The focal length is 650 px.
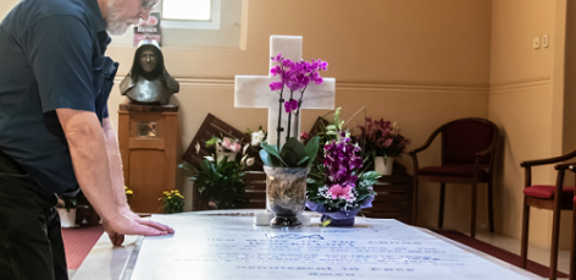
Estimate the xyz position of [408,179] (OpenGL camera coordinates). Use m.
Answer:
(1.03, -0.33, -5.63)

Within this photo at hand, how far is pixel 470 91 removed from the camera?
6117mm

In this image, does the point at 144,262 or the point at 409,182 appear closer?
the point at 144,262

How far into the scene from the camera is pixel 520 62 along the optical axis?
18.1 ft

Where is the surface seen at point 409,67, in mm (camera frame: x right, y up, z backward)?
(1113, 660, -6064)

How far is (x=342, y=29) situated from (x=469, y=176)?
5.78 feet

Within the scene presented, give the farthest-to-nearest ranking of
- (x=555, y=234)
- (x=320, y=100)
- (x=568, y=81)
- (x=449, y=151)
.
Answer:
(x=449, y=151) > (x=568, y=81) > (x=555, y=234) > (x=320, y=100)

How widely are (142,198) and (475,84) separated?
10.5 ft

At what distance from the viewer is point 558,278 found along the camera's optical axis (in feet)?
12.6

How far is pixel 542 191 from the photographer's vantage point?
3860 millimetres

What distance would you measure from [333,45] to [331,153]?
388 cm

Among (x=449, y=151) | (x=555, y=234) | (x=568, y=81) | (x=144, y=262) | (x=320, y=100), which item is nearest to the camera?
(x=144, y=262)

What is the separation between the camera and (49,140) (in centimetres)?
154

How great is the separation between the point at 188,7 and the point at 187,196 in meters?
1.75

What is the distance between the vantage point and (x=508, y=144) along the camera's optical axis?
224 inches

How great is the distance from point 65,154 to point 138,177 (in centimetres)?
383

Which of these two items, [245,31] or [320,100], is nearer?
[320,100]

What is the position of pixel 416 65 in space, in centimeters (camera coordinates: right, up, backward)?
(118, 68, -607)

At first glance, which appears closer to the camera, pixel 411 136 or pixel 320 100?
pixel 320 100

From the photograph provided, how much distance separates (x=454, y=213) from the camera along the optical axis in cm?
606

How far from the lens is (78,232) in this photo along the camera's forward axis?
194 inches

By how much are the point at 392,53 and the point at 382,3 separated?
1.52 feet

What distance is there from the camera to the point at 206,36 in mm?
5958
